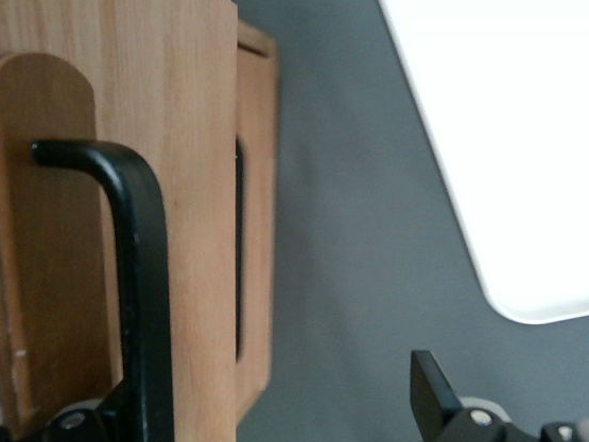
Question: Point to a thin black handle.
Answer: (141, 283)

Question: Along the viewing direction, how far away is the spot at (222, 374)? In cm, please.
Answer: Looks like 21.0 centimetres.

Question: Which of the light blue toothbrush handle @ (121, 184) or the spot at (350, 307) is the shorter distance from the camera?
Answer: This image doesn't seem to have a light blue toothbrush handle in it.

